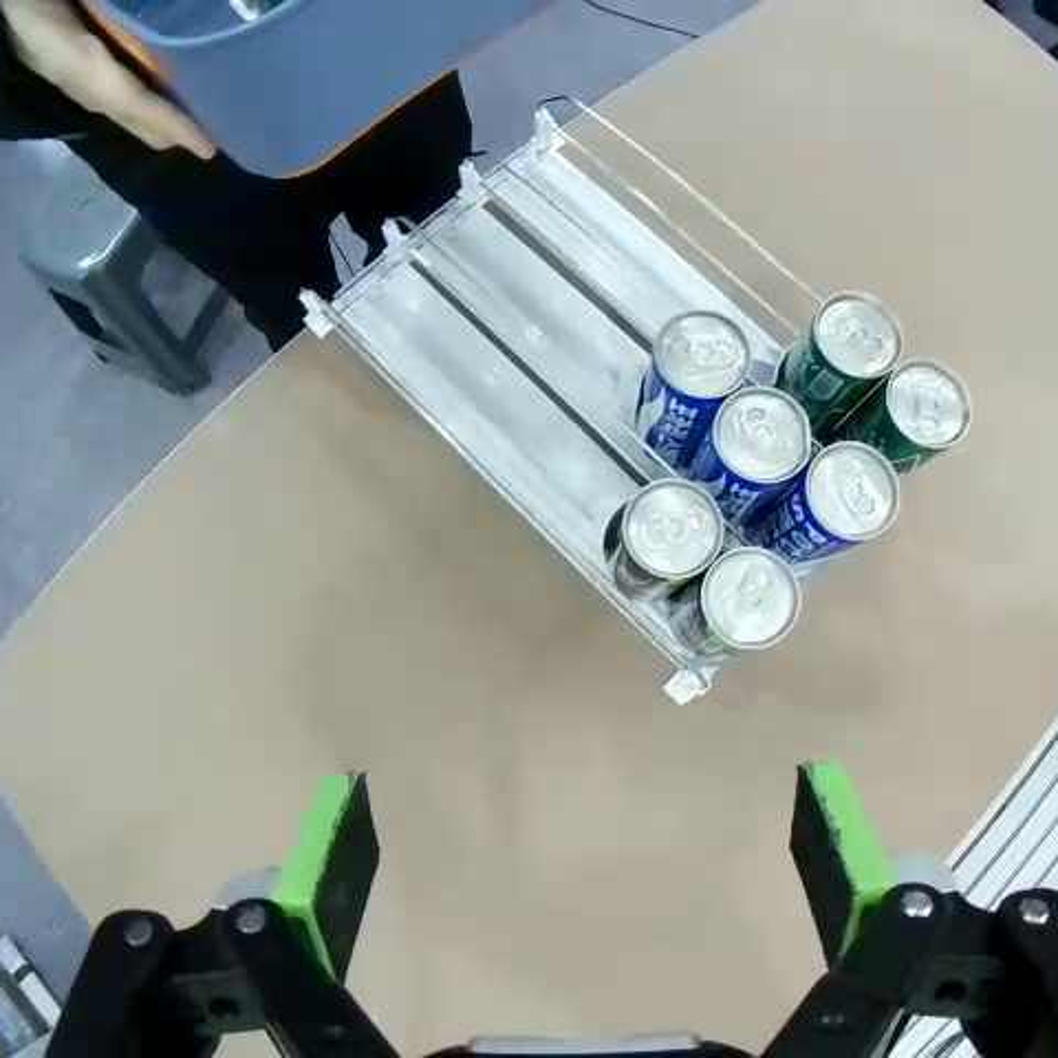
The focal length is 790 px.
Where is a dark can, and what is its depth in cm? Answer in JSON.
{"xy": [662, 541], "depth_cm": 39.9}
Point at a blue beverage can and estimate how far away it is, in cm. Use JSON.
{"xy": [843, 501], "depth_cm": 38.8}
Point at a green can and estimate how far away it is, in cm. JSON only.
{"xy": [849, 347], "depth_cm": 40.4}
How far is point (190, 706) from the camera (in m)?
0.492
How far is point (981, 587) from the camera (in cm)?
52.6
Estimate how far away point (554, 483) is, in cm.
52.3
